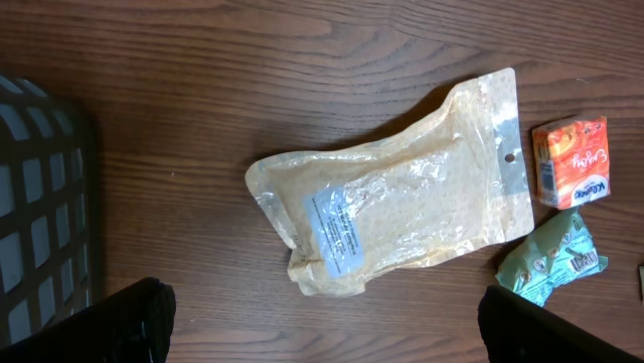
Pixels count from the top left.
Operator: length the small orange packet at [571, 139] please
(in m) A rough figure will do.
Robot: About 0.08 m, I think.
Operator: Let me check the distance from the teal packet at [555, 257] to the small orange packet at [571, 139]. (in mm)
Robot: Somewhere around 107 mm.
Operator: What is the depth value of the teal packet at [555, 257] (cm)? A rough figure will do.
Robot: Roughly 29 cm.
